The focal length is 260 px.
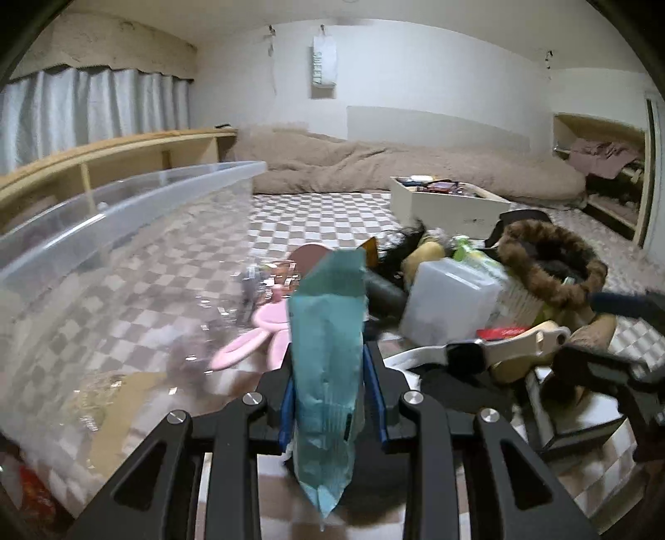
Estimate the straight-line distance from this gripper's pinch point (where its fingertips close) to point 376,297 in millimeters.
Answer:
207

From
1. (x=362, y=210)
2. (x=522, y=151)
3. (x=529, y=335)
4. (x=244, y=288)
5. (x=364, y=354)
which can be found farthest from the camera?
(x=522, y=151)

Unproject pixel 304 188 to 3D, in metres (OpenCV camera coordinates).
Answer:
(-0.104, -0.391, 0.975)

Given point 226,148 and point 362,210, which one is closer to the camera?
point 362,210

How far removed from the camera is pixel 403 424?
0.230 ft

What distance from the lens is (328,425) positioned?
9.2 centimetres

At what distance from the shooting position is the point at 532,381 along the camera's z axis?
18.5 cm

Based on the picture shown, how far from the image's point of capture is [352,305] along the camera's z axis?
0.322ft

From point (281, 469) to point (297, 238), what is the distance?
1.682 ft

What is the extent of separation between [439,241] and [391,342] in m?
0.154

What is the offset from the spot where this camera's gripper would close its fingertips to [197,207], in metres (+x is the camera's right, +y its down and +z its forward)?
(-0.092, -0.089, 0.024)

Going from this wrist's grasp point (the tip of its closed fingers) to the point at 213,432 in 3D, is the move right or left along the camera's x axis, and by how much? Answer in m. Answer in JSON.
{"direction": "left", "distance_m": 0.036}

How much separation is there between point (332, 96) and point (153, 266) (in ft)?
4.301

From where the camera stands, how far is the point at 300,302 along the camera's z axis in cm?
9.7

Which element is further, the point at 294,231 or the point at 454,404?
the point at 294,231

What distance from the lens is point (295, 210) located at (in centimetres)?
79.3

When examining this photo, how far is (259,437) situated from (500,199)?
79.4 cm

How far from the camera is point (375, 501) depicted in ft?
0.419

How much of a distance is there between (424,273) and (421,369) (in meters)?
0.104

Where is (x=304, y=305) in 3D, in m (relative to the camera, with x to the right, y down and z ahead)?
(-0.010, 0.008, 0.097)

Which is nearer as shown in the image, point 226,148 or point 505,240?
point 505,240

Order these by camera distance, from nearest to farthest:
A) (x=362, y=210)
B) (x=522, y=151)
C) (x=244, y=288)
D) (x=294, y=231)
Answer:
(x=244, y=288) < (x=294, y=231) < (x=362, y=210) < (x=522, y=151)

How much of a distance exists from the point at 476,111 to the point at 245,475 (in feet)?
5.301

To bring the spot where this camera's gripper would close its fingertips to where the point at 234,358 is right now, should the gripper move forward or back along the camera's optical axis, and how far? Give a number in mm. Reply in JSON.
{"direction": "forward", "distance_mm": 74}

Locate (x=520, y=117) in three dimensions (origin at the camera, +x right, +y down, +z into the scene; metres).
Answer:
(1.141, -1.013, 0.960)

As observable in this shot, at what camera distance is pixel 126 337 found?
106mm

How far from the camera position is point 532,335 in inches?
7.16
